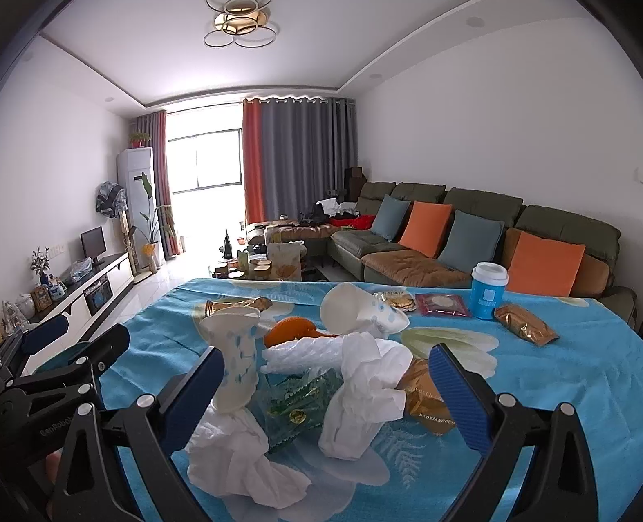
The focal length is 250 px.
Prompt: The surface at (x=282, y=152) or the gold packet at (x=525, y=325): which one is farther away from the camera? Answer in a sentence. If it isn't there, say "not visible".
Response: Looking at the surface at (x=282, y=152) and the gold packet at (x=525, y=325), the one further back is the surface at (x=282, y=152).

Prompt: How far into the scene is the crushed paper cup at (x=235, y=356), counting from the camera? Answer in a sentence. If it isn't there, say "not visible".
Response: In this image, the depth of the crushed paper cup at (x=235, y=356) is roughly 17.5 centimeters.

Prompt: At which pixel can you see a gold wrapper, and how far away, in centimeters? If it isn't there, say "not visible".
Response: (x=425, y=401), 15.9 centimeters

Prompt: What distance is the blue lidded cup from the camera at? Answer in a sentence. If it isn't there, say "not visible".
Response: The z-distance from the camera to the blue lidded cup is 29.5 centimeters.

